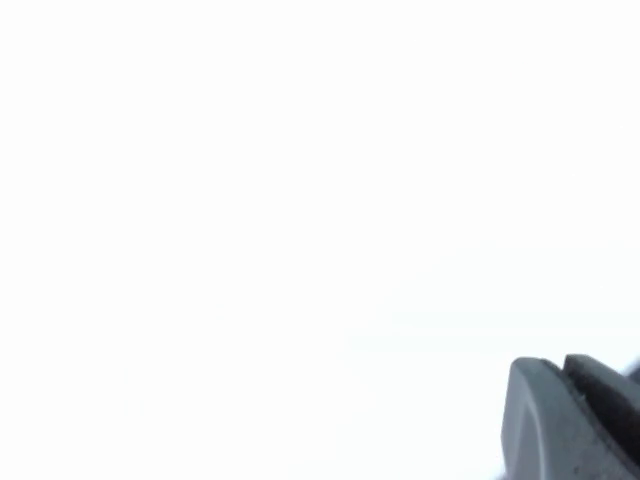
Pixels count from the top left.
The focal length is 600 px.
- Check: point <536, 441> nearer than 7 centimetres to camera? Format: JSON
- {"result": false}
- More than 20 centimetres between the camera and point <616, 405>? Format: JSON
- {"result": false}
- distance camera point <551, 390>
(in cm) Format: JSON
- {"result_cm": 9.6}
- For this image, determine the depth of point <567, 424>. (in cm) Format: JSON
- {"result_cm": 8.6}
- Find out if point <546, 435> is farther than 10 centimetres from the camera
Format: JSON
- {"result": false}
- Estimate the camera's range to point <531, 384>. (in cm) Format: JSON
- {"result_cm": 10.0}
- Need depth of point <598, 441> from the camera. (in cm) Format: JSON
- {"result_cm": 8.2}
